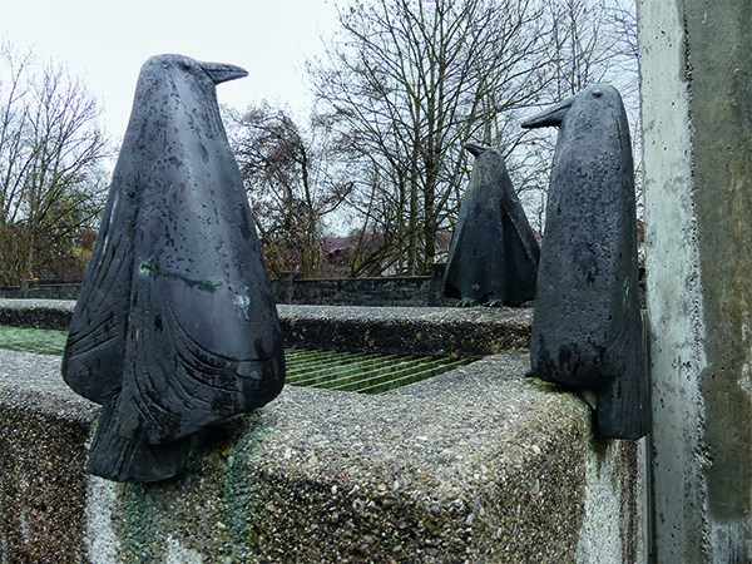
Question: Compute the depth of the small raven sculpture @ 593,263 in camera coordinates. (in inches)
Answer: The small raven sculpture @ 593,263 sits about 38.6 in away.

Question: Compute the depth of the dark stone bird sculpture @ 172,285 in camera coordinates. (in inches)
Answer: The dark stone bird sculpture @ 172,285 sits about 31.3 in away.

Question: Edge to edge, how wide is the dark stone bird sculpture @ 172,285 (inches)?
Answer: Maybe 8.7 in.

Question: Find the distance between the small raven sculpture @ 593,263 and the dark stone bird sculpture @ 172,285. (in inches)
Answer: The distance is about 22.8 in.

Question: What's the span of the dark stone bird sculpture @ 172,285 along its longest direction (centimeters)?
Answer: Estimated 49.9 cm.

